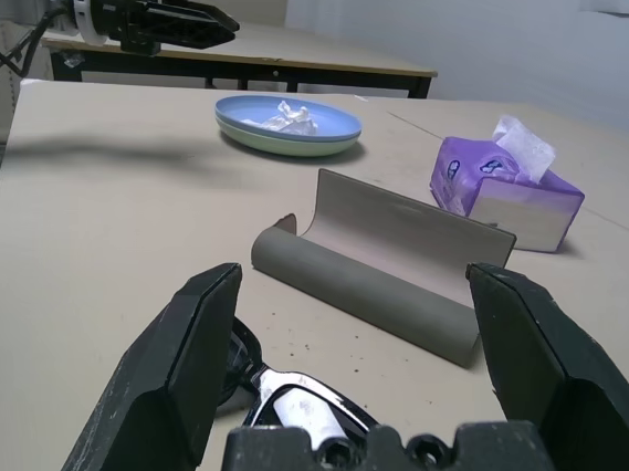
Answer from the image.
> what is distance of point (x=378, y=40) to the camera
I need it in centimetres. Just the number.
246.8
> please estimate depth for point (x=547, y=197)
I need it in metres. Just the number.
0.364
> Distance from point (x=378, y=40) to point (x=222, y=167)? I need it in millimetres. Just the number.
2317
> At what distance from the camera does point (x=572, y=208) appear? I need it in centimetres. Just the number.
36.9
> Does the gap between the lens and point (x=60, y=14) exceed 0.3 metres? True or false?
true
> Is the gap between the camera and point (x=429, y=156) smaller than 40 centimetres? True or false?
false
